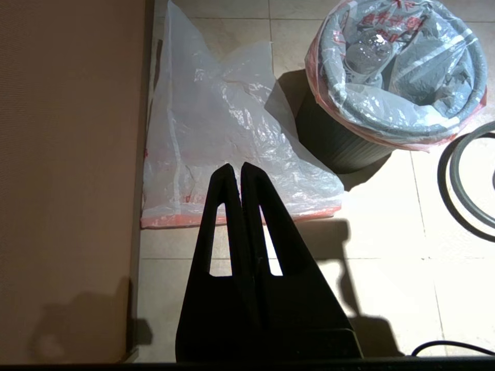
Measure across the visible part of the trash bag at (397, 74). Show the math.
Real span: about 26.3 cm
Opposite edges: (307, 74), (487, 74)
Span in pixels = 487 - 307 = 180 px
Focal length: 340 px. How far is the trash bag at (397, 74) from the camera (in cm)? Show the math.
Depth = focal length * real span / span in pixels = 340 * 26.3 / 180 = 49.7 cm
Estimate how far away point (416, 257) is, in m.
0.71
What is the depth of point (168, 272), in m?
0.69
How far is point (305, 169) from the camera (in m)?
0.67
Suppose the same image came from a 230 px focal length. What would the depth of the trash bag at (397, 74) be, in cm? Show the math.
Depth = focal length * real span / span in pixels = 230 * 26.3 / 180 = 33.6 cm
